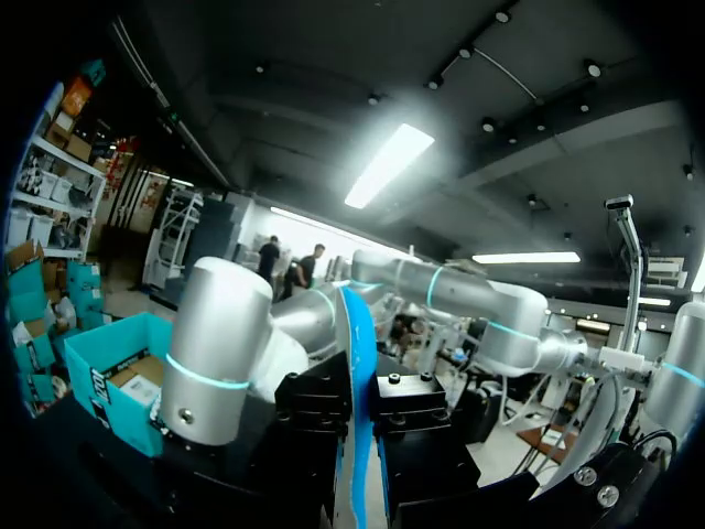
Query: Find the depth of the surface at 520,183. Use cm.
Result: 226.7 centimeters
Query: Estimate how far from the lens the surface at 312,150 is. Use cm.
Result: 301.5 centimeters
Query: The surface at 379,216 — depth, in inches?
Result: 179.0 inches
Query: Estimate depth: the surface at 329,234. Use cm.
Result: 504.1 centimeters
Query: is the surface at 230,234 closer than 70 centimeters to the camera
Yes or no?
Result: No
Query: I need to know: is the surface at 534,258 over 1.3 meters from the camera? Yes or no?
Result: Yes
